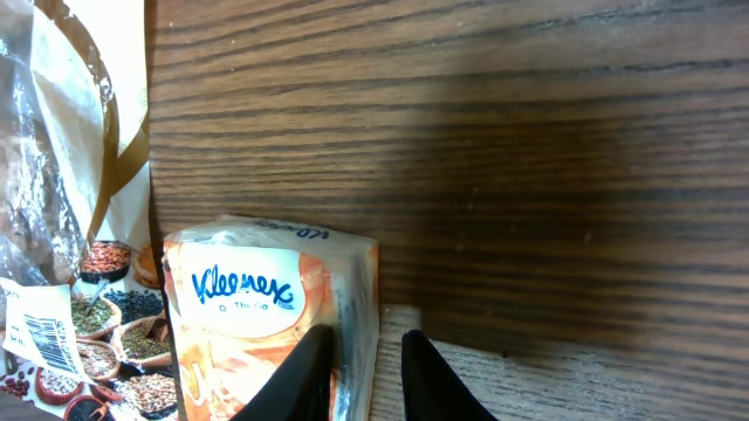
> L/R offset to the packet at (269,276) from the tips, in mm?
22 left
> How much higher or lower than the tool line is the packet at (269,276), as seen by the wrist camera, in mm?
22 up
